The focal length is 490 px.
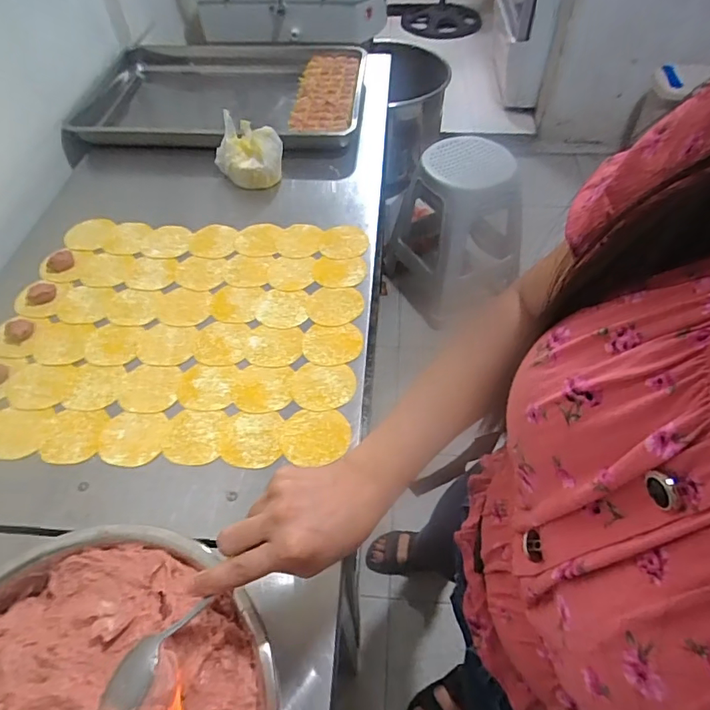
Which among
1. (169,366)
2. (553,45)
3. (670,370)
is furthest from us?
(553,45)

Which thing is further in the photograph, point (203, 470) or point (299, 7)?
point (299, 7)

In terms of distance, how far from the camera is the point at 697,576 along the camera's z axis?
0.18 m

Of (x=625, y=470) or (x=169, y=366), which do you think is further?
(x=169, y=366)

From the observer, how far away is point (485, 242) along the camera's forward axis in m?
1.56

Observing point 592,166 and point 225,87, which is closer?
point 225,87

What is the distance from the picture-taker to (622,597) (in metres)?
0.21

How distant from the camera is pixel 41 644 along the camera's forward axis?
367mm

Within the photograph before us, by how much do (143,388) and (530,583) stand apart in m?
0.54

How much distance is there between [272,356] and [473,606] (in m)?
0.40

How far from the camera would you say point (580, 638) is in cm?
22.2

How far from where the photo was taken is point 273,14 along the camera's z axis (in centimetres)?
129.6

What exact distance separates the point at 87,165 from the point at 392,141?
908 mm

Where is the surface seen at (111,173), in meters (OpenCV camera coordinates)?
(-0.474, -0.352, 0.958)

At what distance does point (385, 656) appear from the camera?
1.14 metres

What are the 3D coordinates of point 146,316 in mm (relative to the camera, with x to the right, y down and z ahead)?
(-308, -57, 730)

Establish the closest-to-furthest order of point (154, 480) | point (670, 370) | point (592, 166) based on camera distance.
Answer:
point (670, 370) < point (154, 480) < point (592, 166)

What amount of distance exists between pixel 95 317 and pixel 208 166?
1.312 feet

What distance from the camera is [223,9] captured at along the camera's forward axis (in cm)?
131.7

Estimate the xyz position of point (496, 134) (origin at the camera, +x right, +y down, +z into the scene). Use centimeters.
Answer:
(58.2, -90.5, 202.4)

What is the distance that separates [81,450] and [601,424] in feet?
1.93

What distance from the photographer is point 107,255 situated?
81.1 cm

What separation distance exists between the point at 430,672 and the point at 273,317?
919 mm
